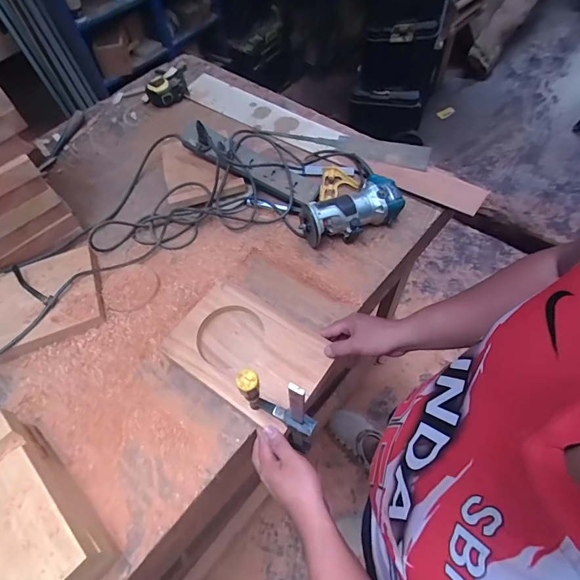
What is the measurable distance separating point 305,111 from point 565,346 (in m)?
0.95

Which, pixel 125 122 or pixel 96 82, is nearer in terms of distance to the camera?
pixel 125 122

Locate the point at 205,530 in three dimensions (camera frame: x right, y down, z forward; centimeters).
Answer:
(-27.4, 78.1, 124.8)

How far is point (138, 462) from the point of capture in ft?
1.96

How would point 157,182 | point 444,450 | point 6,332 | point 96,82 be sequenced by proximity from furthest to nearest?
1. point 96,82
2. point 157,182
3. point 6,332
4. point 444,450

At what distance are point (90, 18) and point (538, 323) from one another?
2.19 metres

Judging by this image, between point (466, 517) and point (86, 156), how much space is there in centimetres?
109.9

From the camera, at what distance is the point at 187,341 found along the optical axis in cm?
63.6

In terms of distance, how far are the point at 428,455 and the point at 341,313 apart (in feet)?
1.32

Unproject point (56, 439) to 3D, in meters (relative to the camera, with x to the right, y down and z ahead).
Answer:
(-0.377, 0.242, 0.620)

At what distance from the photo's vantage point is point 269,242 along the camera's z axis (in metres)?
0.79

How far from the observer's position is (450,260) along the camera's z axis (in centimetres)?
177.0

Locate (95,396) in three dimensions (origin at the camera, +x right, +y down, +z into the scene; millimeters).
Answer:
(-332, 182, 657)

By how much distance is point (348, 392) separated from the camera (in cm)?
142.4

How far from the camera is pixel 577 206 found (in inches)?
74.70

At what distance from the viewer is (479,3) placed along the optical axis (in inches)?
79.87

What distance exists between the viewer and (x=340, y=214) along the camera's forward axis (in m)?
0.74

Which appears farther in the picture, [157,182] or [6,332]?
[157,182]

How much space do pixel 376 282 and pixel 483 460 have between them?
0.50 m

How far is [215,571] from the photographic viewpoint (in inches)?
47.10

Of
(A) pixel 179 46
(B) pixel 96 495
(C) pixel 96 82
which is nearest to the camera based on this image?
(B) pixel 96 495

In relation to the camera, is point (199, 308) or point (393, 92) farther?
point (393, 92)

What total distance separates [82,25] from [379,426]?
2.10 meters
